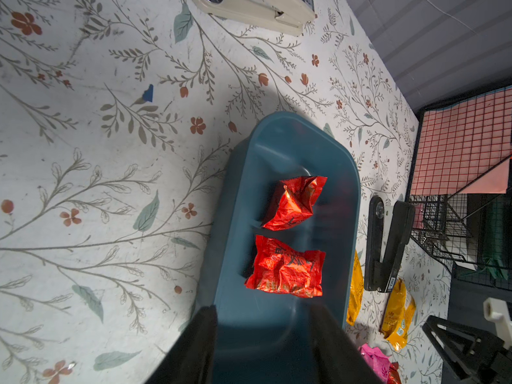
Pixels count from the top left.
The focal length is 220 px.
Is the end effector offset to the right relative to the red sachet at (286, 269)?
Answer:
No
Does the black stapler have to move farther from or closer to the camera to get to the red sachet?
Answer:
Closer
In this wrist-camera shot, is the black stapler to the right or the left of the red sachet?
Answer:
Right
